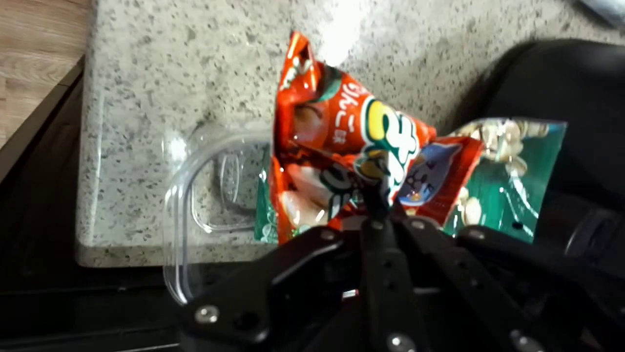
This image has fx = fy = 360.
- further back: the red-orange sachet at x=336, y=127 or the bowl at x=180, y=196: the bowl
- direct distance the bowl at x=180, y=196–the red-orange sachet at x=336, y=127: 17.9 cm
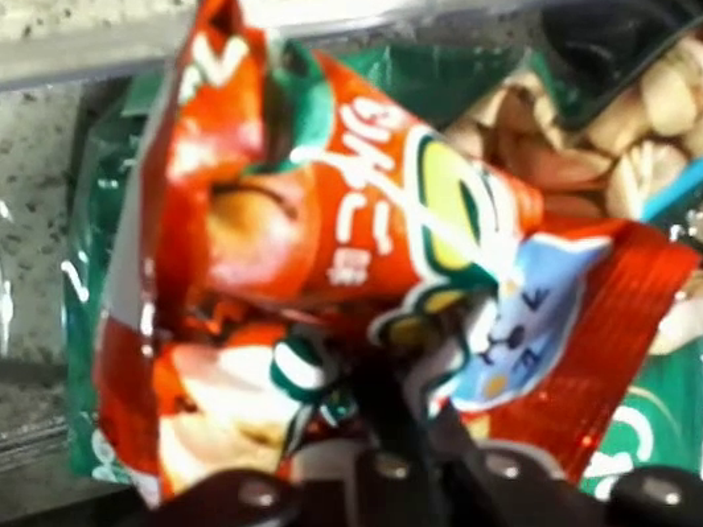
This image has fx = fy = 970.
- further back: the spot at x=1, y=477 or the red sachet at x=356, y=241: the spot at x=1, y=477
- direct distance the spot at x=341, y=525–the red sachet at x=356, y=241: 4.0 cm
